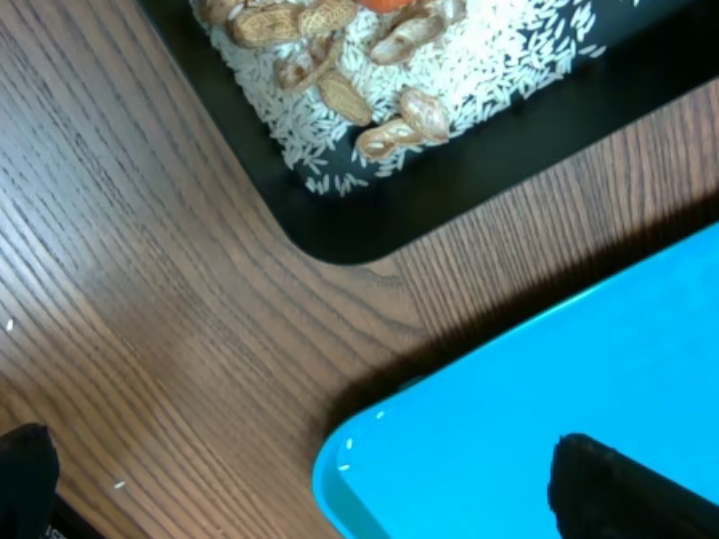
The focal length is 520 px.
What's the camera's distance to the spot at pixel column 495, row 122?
The depth is 0.194 meters.
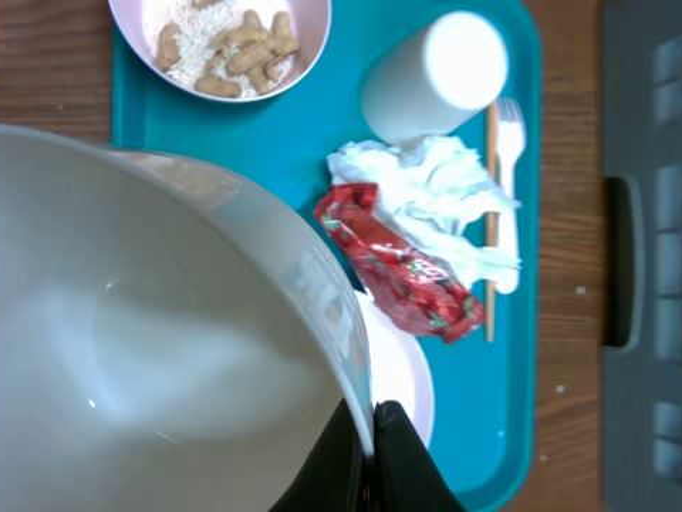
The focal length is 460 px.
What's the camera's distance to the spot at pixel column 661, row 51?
The depth is 0.341 meters.
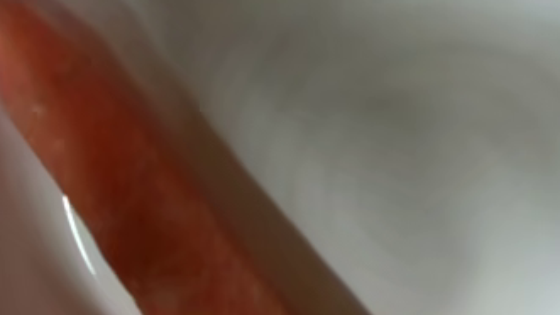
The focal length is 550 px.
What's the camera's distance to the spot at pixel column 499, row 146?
The depth is 0.110 meters.
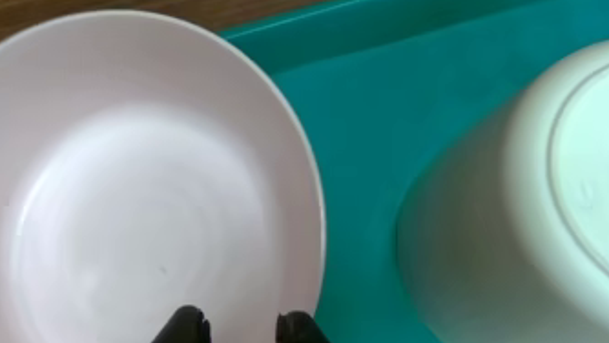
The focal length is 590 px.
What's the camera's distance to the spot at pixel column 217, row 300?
The depth is 0.176 meters.
